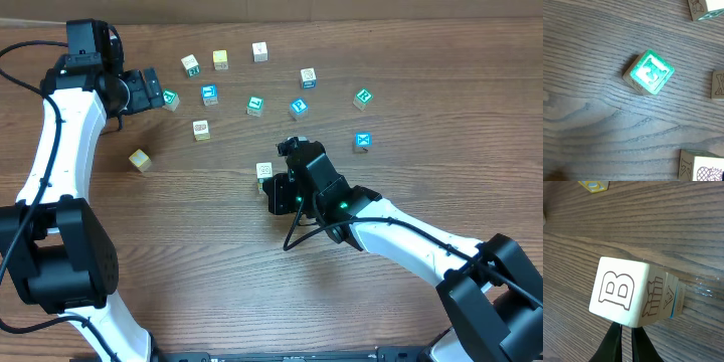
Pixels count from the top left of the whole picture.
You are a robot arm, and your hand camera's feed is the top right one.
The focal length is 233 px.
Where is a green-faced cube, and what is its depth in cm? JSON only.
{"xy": [649, 72], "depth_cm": 20.2}
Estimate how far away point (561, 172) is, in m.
0.221
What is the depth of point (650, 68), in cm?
20.2
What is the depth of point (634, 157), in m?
0.228
